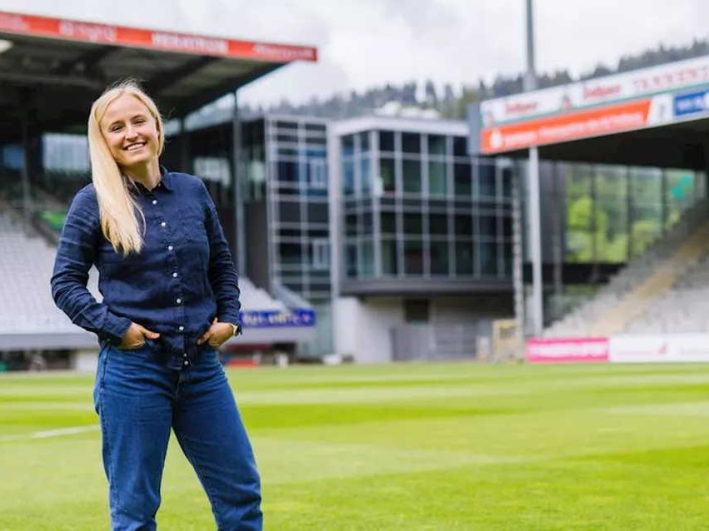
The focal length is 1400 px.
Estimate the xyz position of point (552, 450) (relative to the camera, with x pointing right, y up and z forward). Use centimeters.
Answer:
(183, -171, 1286)

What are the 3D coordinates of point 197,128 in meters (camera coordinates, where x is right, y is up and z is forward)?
(-7.08, 6.16, 63.02)

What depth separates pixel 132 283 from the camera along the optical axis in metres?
4.94

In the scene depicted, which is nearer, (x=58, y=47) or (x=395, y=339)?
(x=58, y=47)

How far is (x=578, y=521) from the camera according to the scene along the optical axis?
8.13 metres

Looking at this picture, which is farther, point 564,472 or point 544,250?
point 544,250

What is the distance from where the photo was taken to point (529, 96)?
48293mm

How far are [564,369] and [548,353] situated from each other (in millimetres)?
9901

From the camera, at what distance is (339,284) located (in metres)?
62.0

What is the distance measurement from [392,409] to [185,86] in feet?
123

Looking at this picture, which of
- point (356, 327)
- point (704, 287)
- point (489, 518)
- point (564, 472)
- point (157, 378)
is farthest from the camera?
point (356, 327)

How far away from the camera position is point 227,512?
5.08m

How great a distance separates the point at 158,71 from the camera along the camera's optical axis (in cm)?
5372

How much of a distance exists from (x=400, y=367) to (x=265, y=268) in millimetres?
14665

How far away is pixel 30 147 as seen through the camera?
206ft

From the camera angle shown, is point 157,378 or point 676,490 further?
point 676,490

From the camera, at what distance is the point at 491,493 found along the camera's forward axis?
9.63 m

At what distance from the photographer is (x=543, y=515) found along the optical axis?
843cm

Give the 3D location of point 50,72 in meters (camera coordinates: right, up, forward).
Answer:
(-11.38, 7.22, 52.60)

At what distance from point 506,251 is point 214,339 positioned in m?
59.9

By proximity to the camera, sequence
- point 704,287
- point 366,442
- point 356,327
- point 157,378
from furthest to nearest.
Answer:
point 356,327, point 704,287, point 366,442, point 157,378

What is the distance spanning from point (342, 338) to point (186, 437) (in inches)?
2232

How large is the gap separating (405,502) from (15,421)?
38.6 ft
